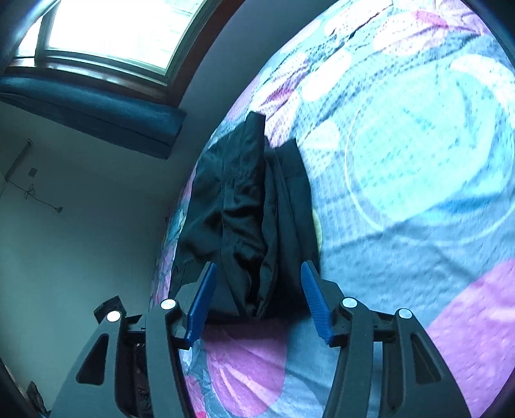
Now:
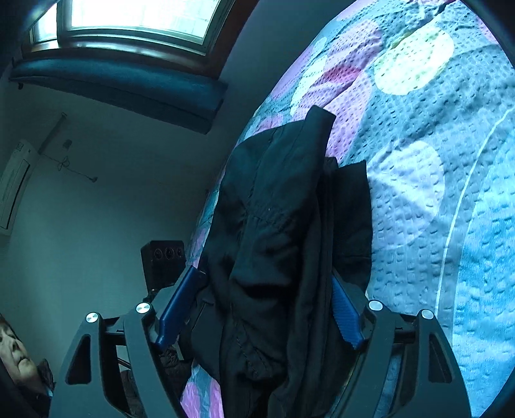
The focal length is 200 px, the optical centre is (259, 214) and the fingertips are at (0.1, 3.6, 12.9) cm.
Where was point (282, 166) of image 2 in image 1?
[240, 148]
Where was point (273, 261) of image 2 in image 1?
[247, 195]
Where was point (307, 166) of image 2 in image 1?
[255, 145]
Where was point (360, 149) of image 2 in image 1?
[293, 136]
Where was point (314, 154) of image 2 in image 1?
[258, 138]
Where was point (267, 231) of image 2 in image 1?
[242, 181]
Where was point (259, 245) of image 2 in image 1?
[238, 189]
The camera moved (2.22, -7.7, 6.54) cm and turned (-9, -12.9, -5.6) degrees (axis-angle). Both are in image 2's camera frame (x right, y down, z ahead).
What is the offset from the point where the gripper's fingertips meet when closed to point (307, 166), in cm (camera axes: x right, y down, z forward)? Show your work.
In image 1: (255, 145)
Lens distortion: too large to triangulate
Depth: about 11.9 cm
Right of the camera: about 3.0 cm
Down from the camera: about -3.0 cm
Offset = (right, down, depth) - fingertips = (3.0, -3.0, 11.9) - (0.1, 3.6, 12.9) = (2.9, -6.6, -1.0) cm
Between the fingers? no
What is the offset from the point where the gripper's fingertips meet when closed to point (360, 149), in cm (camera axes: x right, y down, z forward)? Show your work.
In image 1: (293, 136)
Lens distortion: large, but it has little effect on this depth
With the camera's turn undone = (293, 136) rotated by (9, 12.9, 5.6) degrees = (358, 96)
Parallax in y = 96 - 149 = -53 px
Pixels from centre = 96 - 214 = -118 px
Depth = (focal length * move down - pixels from centre * move ahead) / parallax = (200 * (-7.7) - (-118) * 6.54) / (-53) = (-1540 - (-771.72)) / (-53) = -768.28 / (-53) = 14.5 cm
Right of the camera: about 8.4 cm
Down from the camera: about -5.4 cm
Offset = (right, down, depth) - fingertips = (8.4, -5.4, 14.5) - (0.1, 3.6, 12.9) = (8.3, -9.0, 1.6) cm
Between the fingers? no
